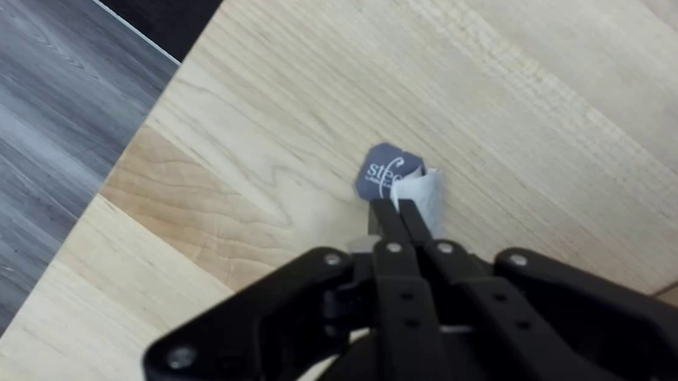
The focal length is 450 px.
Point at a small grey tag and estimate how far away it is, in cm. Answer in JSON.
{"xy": [391, 163], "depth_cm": 20.0}
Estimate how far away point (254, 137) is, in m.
0.203
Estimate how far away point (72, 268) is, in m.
0.223
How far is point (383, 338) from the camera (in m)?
0.084
